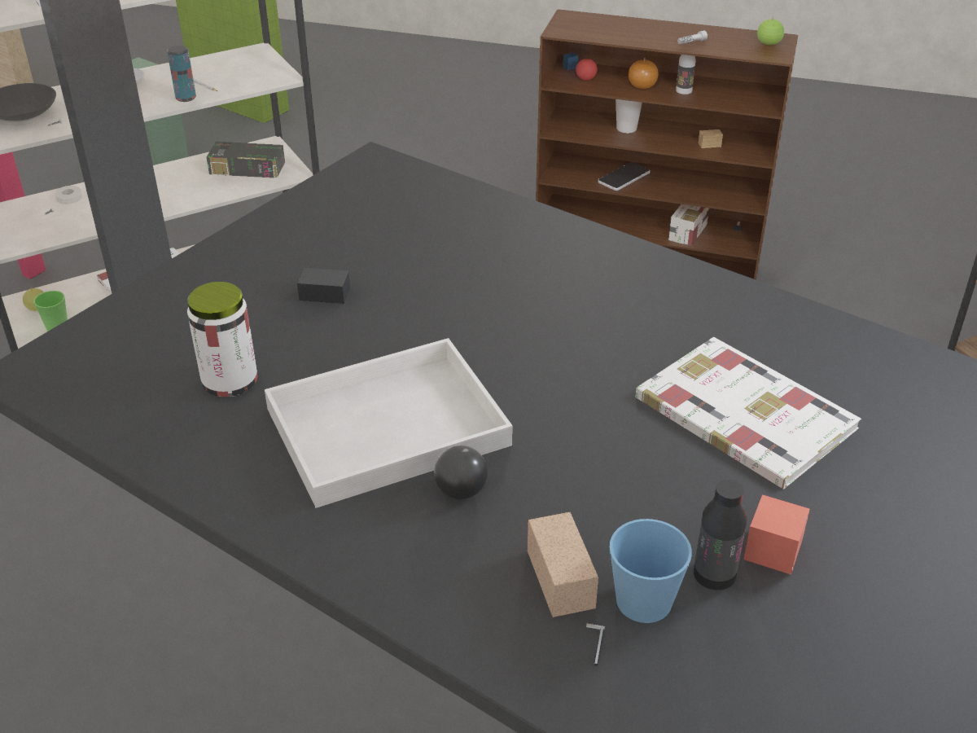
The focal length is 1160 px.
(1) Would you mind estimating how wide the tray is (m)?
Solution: 0.3 metres.
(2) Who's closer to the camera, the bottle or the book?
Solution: The bottle.
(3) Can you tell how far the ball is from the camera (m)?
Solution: 1.4 metres.
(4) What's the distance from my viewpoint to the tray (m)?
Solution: 1.6 metres.
